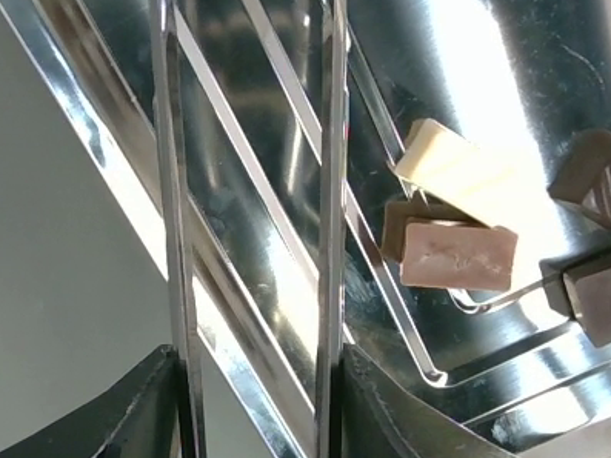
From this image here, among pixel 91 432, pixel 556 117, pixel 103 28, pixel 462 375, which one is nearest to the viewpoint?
pixel 91 432

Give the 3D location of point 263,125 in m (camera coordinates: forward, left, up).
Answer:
(0.196, 0.014, 0.033)

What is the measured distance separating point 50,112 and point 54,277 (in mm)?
56

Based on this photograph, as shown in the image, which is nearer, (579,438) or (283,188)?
(283,188)

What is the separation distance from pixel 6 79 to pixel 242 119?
7.5 centimetres

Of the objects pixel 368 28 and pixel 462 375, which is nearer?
pixel 368 28

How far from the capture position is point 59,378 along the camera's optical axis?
215 mm

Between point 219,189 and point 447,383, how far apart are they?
0.369 feet

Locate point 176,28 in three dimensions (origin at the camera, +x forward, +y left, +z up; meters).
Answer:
(0.186, 0.040, 0.061)

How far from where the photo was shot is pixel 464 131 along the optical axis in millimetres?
203

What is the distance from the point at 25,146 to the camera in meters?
0.19

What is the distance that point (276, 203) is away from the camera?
8.00 inches

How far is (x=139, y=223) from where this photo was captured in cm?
19.5

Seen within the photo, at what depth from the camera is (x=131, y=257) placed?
204 mm

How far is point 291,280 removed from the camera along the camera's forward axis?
0.21 m

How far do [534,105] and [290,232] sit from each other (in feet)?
0.29

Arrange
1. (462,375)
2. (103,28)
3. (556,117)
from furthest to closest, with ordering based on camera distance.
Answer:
1. (462,375)
2. (556,117)
3. (103,28)

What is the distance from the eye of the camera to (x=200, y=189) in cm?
19.9

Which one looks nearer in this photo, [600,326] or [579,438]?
[600,326]

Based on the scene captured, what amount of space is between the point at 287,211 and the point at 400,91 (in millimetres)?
53

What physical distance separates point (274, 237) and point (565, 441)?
143 millimetres

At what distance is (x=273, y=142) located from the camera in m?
0.20

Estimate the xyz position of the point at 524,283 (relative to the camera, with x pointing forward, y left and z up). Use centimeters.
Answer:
(21.9, -7.7, -2.0)
